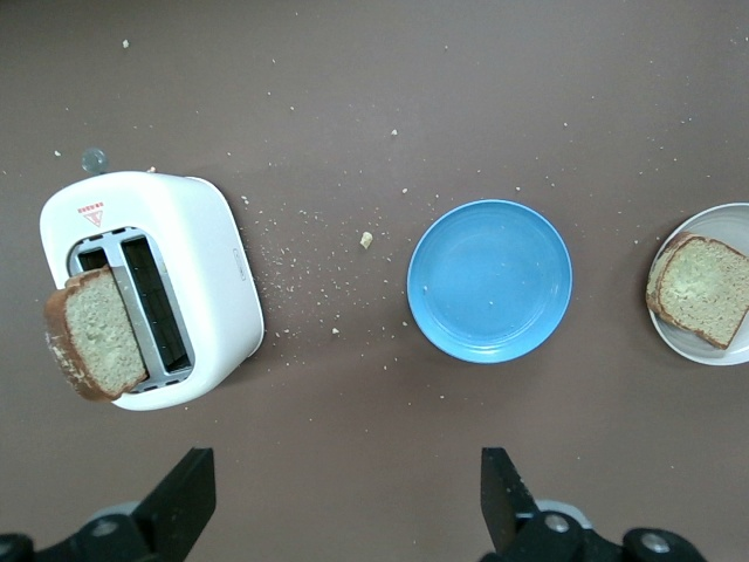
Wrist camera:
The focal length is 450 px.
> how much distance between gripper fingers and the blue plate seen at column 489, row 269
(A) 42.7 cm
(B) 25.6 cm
(A)
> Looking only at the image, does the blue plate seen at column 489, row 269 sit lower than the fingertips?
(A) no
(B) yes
(A)
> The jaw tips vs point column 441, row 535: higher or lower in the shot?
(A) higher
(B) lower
(A)
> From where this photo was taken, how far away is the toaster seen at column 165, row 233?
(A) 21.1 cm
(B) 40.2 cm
(B)
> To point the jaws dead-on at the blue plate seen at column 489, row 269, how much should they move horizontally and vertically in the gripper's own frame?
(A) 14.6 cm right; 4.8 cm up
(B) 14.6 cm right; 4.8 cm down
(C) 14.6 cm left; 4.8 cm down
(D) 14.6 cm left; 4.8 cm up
(A)
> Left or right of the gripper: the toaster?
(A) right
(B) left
(B)
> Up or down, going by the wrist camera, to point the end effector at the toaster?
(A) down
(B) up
(B)
